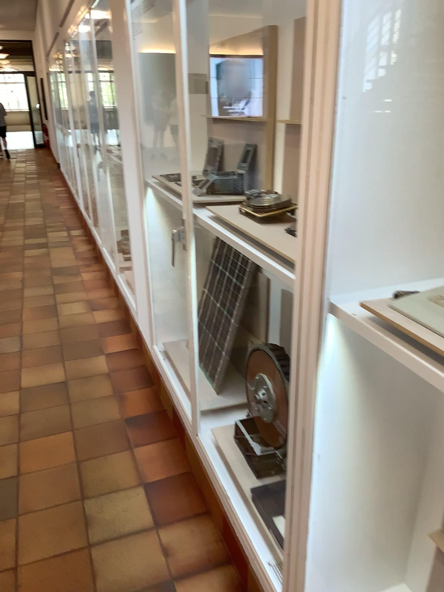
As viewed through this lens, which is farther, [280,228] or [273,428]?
[273,428]

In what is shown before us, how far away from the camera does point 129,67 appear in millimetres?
2559

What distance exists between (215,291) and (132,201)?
2.66 feet

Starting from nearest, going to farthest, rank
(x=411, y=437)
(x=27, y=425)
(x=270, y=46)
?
(x=411, y=437) → (x=270, y=46) → (x=27, y=425)

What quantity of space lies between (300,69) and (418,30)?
0.35 m

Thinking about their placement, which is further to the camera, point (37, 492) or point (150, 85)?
point (150, 85)

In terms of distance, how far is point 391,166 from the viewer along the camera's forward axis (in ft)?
3.21

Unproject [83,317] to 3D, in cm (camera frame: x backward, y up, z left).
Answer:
(-373, -21, 104)

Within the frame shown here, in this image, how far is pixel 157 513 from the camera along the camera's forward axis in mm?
1962

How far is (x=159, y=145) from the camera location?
104 inches

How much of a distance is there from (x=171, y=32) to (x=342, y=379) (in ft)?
6.47

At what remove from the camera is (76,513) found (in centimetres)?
197

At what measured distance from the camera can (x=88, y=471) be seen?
7.18 feet

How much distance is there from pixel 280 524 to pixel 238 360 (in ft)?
3.47

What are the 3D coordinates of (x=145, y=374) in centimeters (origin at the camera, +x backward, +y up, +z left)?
(-296, -51, 45)

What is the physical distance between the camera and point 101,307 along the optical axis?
12.8 ft

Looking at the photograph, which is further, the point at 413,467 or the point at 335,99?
the point at 413,467

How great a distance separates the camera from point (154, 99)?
2.56 metres

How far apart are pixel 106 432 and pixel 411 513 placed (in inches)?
60.9

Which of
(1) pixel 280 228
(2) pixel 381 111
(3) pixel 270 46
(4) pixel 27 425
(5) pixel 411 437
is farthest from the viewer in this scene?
(4) pixel 27 425

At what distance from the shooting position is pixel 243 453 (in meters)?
1.98

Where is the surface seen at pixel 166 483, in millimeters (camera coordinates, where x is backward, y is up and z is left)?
(-2123, -834, 235)

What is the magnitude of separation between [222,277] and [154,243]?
20.3 inches
